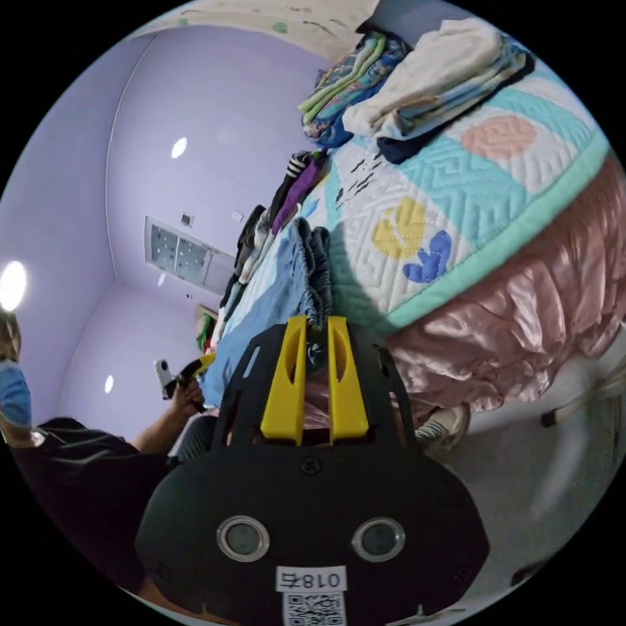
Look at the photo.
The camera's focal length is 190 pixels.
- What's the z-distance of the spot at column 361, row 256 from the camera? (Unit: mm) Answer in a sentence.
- The camera is 155 mm from the spot at column 361, row 256.
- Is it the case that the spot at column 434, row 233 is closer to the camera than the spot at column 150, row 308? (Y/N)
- Y.
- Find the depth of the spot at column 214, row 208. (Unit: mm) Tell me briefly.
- Somewhere near 1510 mm.
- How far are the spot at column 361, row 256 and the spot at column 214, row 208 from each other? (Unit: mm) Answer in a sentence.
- It's about 1919 mm.
